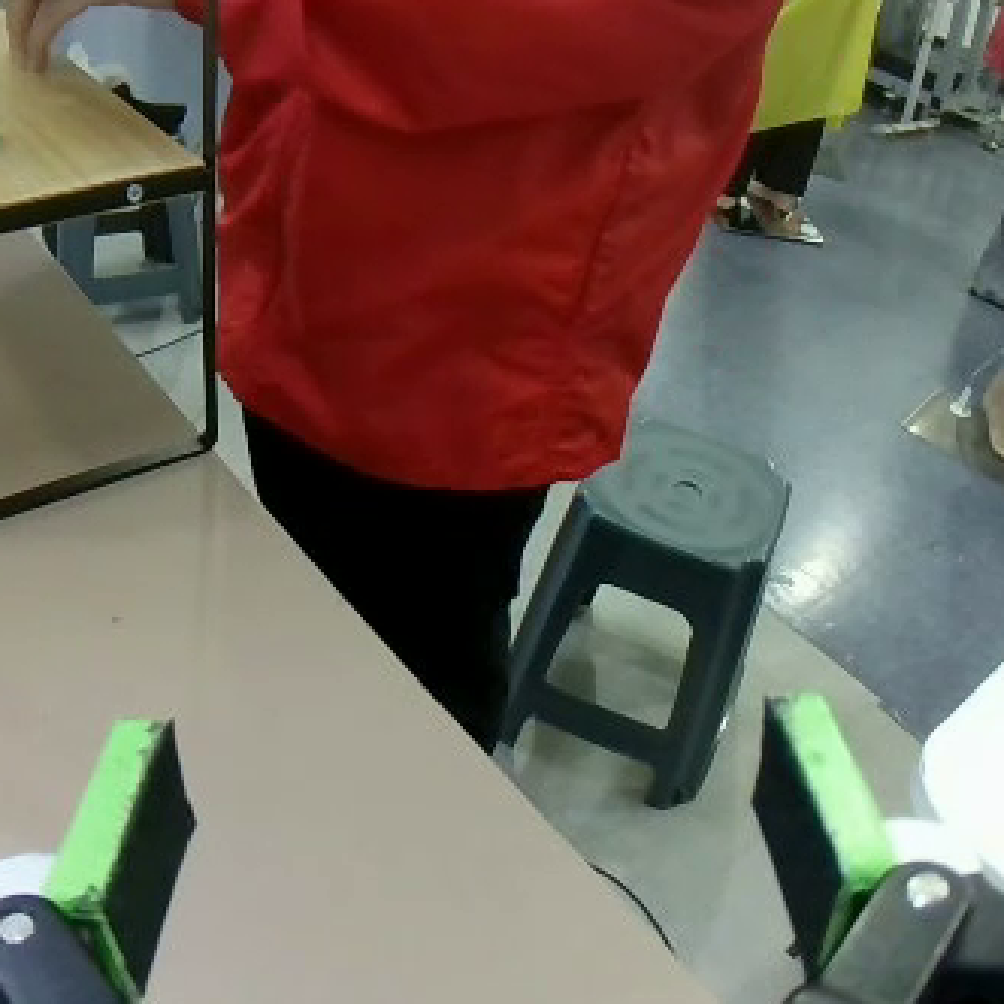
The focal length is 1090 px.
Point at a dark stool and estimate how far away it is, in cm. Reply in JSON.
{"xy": [678, 527], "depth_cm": 126.7}
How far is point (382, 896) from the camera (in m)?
0.369
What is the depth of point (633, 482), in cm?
133.1
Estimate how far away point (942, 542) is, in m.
1.949
